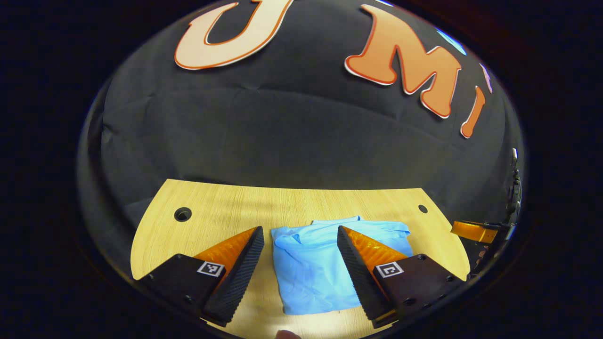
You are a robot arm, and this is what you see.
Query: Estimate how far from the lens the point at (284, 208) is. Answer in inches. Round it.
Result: 15 inches
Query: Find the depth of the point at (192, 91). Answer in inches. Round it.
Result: 8 inches
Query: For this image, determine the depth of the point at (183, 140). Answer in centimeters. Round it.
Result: 27 centimeters
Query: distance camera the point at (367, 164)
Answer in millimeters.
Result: 402 millimeters
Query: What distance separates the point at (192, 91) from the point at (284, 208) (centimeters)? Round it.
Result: 39 centimeters
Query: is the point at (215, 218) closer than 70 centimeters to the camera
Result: yep
